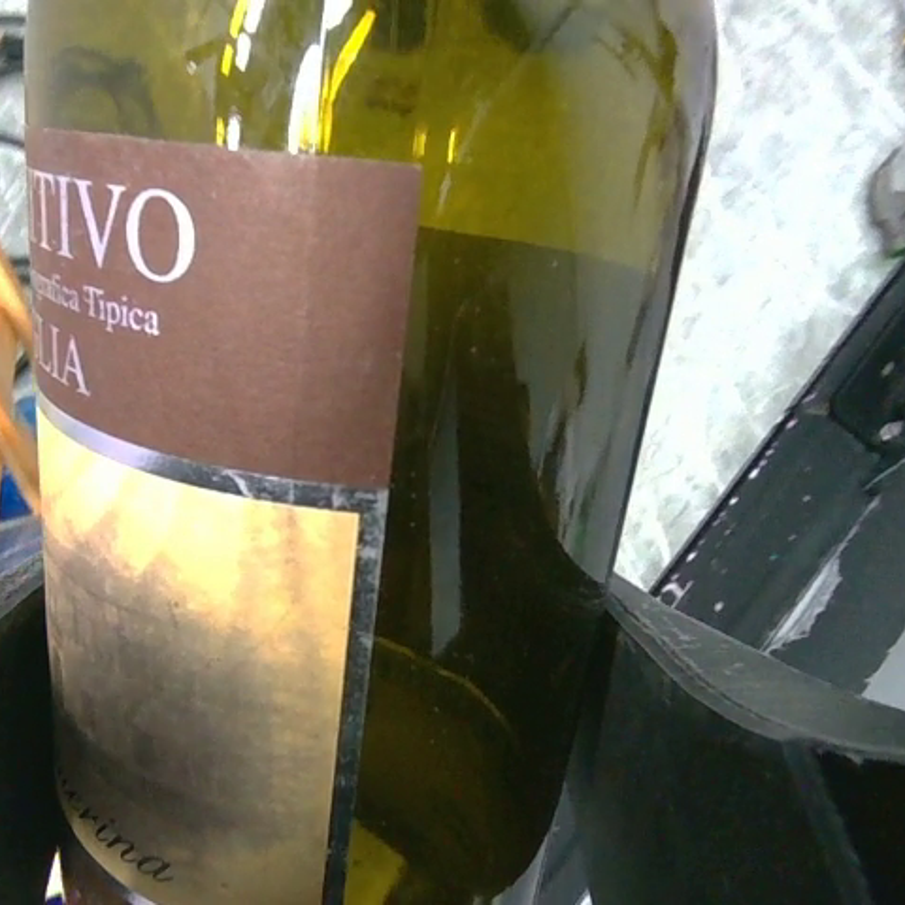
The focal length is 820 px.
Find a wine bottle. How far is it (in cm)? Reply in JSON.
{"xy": [366, 187], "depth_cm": 6.6}
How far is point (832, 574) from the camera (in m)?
0.443
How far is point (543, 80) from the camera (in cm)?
7.0
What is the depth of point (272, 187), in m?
0.065
